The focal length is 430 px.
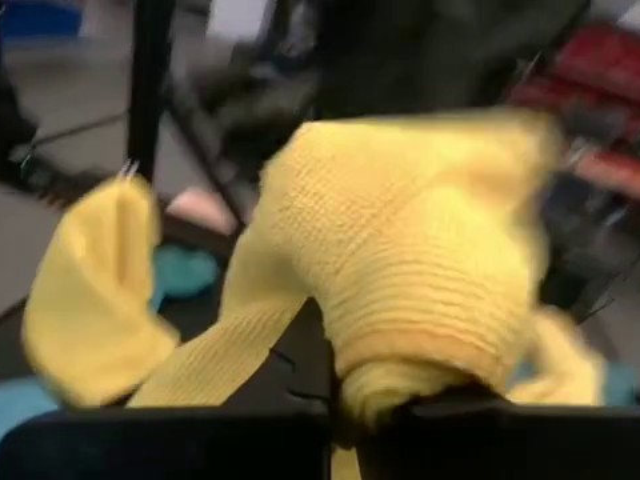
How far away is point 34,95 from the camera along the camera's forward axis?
9.747 feet

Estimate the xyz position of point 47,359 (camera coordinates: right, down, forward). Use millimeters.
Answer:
(-262, 115, 395)

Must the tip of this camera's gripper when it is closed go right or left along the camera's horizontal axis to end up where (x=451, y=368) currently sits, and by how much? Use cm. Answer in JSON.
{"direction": "right", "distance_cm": 1.9}

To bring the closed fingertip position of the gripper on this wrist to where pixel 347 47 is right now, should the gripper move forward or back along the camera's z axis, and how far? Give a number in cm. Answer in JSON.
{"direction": "forward", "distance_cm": 8.3}

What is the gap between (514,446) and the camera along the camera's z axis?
1.43 inches

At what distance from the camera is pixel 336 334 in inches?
3.30

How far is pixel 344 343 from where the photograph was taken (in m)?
0.083

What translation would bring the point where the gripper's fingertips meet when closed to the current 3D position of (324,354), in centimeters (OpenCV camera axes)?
(-0.3, 0.1, -3.4)

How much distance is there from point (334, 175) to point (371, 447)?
0.061m

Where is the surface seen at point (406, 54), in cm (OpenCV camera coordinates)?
(3.7, -8.0, 18.7)

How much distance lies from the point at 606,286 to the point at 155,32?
218.4 centimetres

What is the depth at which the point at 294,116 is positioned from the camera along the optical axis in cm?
20.1

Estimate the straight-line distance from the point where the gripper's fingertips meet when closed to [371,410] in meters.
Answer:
0.040

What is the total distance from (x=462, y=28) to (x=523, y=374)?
20.13 inches

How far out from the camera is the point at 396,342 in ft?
0.252

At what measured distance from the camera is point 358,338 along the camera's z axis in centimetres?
8.1

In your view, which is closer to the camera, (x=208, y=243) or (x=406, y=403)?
(x=406, y=403)

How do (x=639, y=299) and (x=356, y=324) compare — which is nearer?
(x=356, y=324)

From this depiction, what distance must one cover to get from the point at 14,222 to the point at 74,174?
1445 mm

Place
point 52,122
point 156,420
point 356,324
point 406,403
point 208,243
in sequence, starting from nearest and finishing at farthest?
1. point 156,420
2. point 406,403
3. point 356,324
4. point 208,243
5. point 52,122

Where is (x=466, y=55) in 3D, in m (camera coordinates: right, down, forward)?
(0.062, -0.079, 0.189)

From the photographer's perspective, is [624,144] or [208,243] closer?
[208,243]

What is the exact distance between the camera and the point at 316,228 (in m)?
0.103

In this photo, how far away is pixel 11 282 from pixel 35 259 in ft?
0.508

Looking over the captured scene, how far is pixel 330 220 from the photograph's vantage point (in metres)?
0.102

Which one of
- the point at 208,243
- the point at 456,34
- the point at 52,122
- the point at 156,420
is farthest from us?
the point at 52,122

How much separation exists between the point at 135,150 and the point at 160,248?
5.87 inches
